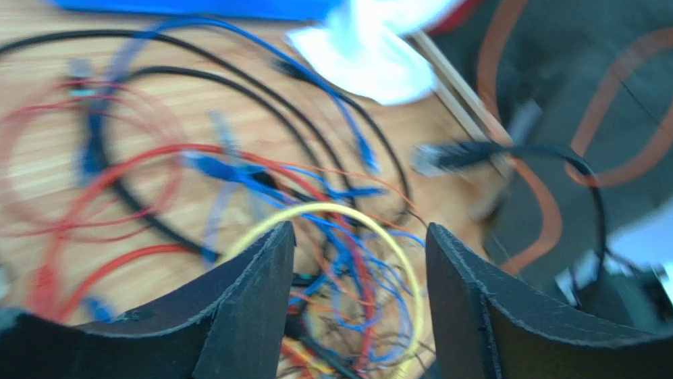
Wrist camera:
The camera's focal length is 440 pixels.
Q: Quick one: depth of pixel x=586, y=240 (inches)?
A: 17.0 in.
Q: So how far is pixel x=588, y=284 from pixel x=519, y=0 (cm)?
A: roughly 42.1 cm
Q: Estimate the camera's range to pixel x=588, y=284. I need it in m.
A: The camera is 0.413 m from pixel x=588, y=284.
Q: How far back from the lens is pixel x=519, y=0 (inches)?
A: It's roughly 24.3 in from the lens.
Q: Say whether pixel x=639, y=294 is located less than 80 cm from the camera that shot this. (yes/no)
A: Yes.
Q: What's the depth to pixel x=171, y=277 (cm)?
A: Roughly 32.2 cm from the viewpoint.
